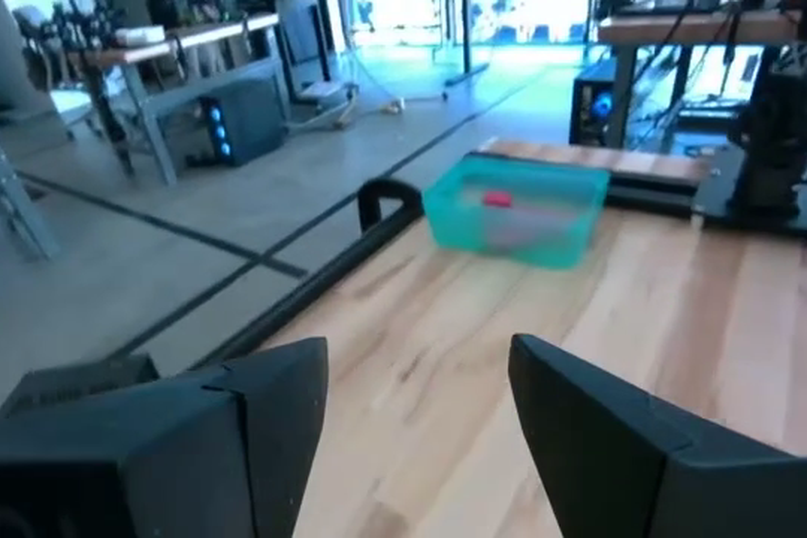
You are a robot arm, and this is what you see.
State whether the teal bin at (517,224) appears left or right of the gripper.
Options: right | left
right

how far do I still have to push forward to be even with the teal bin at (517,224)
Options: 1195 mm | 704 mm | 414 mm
414 mm

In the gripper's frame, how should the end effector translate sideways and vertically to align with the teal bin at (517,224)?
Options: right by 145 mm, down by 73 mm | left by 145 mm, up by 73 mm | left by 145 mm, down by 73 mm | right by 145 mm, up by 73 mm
right by 145 mm, down by 73 mm

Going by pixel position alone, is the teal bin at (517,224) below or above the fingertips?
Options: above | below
above

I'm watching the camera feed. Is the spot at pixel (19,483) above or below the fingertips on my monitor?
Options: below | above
below

